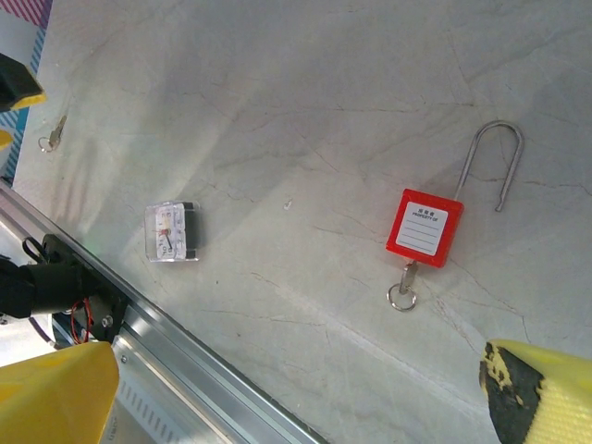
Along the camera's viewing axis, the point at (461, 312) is 24.6 cm out.
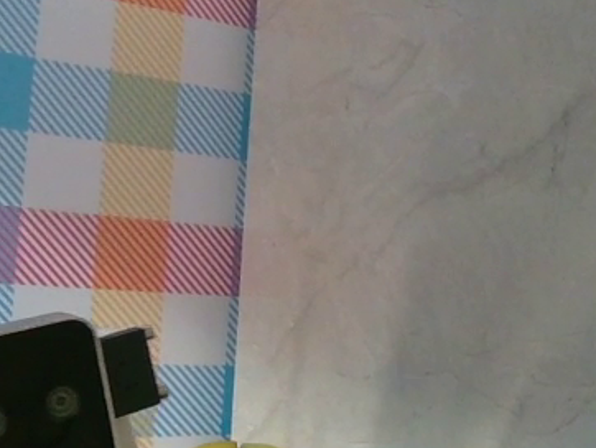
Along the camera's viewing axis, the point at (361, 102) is 55.7 cm out.
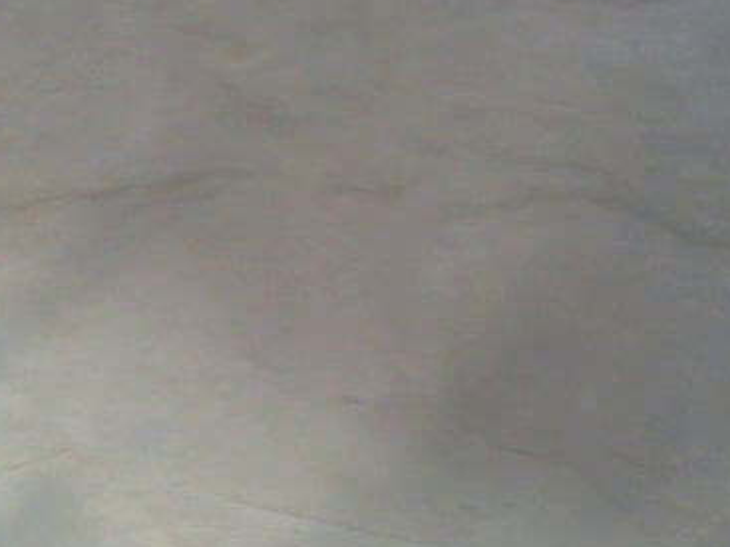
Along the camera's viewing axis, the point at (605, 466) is 31.8 cm out.
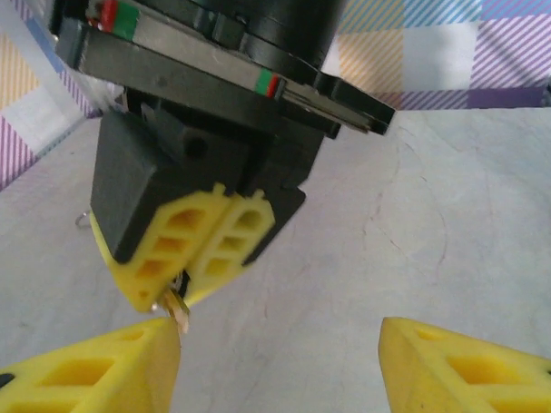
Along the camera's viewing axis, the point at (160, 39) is 7.0 cm out.
